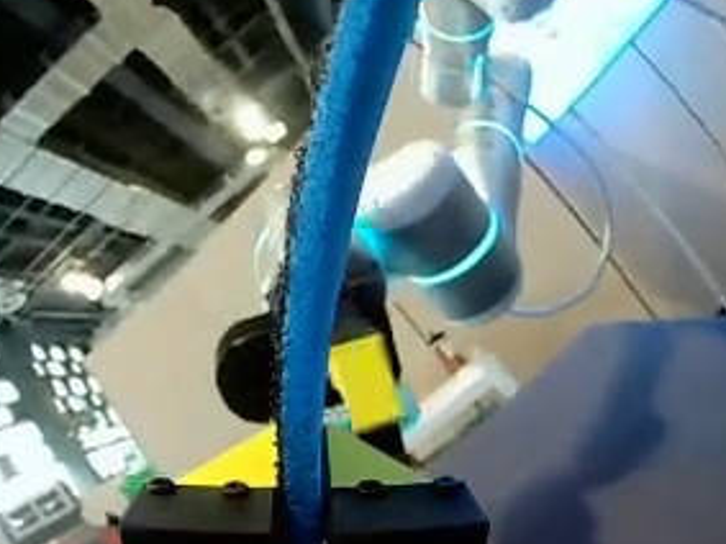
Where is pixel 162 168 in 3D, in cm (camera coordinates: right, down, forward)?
(-300.1, -154.2, 766.7)

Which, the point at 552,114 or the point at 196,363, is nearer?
the point at 552,114

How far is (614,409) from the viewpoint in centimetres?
60.3

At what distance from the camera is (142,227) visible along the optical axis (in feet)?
25.80

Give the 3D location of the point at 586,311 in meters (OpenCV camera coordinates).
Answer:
(0.922, 0.177, 2.110)

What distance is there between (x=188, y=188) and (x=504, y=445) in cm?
803.8

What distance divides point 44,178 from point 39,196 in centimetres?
31.3

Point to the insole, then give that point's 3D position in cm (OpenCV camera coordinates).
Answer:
(375, 29), at (0.2, -2.6, 5.5)

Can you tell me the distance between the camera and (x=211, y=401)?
8.158 ft

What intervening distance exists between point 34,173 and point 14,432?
12.997 ft

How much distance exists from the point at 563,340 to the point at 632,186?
71.3cm

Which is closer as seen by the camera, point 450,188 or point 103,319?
point 450,188

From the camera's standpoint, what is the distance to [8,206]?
20.417 feet

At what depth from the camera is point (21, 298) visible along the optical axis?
758.8cm

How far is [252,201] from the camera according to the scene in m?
2.42

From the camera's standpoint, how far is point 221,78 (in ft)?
22.43

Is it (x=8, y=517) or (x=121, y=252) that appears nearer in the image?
(x=8, y=517)

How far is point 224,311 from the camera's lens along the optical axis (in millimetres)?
2474
